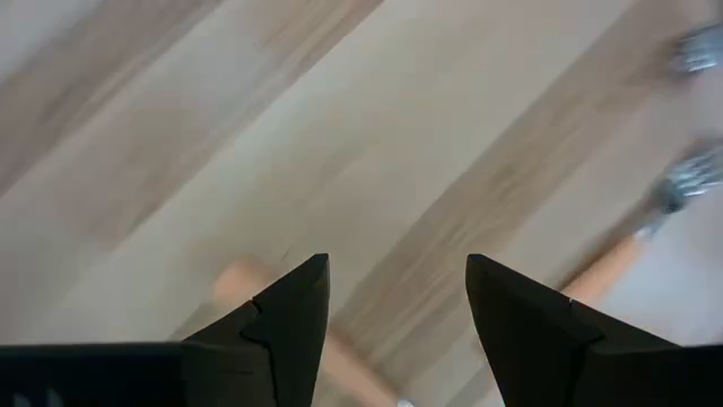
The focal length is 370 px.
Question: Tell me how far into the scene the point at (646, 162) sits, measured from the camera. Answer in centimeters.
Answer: It's about 21.3 centimeters away.

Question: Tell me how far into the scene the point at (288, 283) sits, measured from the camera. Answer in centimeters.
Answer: It's about 8.5 centimeters away.

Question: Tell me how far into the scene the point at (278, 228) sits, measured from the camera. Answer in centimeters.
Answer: It's about 17.0 centimeters away.

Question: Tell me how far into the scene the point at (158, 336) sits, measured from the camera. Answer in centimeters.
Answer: It's about 16.3 centimeters away.

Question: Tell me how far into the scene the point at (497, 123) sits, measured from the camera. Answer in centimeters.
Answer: It's about 18.9 centimeters away.

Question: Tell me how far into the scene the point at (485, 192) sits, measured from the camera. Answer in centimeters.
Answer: It's about 19.2 centimeters away.

